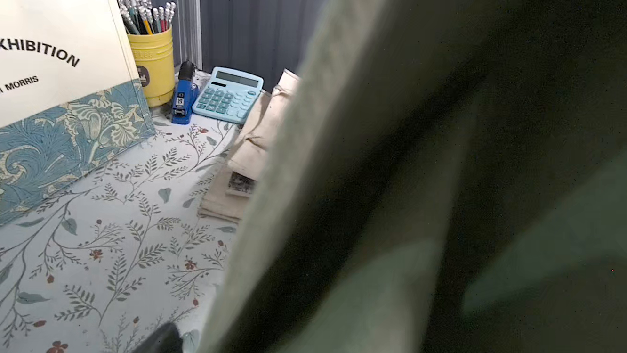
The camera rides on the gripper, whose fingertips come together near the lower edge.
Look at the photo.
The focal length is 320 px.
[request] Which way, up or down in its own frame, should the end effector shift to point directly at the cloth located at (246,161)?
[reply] down
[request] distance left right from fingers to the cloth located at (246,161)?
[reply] left: 13.0 centimetres
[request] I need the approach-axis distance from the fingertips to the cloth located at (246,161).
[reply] approx. 37.9 centimetres
